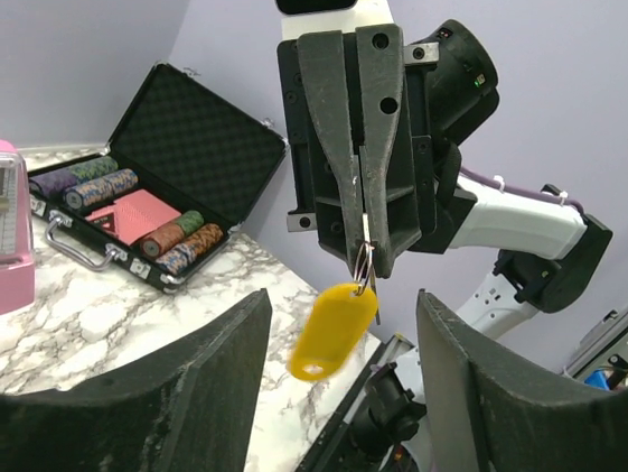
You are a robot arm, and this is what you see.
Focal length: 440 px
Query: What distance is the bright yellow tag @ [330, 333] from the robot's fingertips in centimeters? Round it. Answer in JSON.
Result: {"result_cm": 1}
